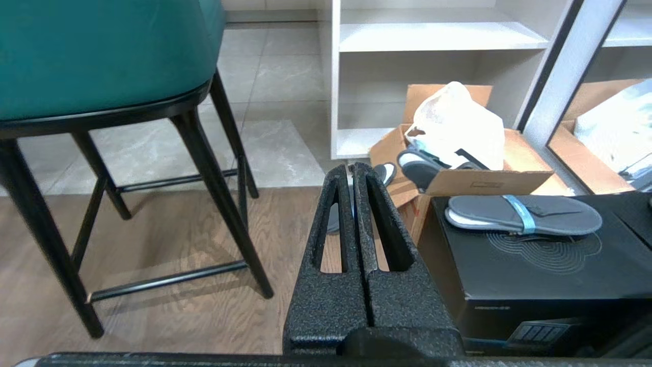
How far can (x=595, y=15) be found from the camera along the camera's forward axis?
70.9 cm

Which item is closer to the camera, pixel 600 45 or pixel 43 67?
pixel 43 67

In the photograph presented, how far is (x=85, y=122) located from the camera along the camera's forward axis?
414 millimetres

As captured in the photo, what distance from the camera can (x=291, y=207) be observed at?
3.317ft

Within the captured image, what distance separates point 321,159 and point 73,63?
86.7cm

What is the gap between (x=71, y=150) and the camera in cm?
123.0

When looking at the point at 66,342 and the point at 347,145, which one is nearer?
the point at 66,342

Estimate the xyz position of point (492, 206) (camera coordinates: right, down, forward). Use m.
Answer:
(0.319, 0.039, 0.634)

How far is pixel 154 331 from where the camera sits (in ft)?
2.422

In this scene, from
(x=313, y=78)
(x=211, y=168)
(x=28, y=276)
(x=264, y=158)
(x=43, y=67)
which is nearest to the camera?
(x=43, y=67)

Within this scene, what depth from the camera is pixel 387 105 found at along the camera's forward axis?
4.044ft

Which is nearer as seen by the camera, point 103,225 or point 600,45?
point 600,45

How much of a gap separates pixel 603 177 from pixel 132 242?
1.237m

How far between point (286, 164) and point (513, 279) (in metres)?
0.798

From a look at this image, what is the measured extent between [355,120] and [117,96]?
2.841ft

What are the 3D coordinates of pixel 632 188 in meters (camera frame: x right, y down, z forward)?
(0.718, 0.006, 0.767)

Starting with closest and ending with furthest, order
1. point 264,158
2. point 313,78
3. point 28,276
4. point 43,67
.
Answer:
point 43,67 < point 28,276 < point 264,158 < point 313,78

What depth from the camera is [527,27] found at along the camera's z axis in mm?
885

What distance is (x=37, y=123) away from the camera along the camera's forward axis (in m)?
0.399

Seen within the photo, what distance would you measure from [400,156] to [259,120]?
0.821 metres

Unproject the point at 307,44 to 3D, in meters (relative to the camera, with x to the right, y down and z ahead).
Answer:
(-0.126, -0.860, 1.986)

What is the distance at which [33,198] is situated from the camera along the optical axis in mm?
519

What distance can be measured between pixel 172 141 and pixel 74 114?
922 millimetres
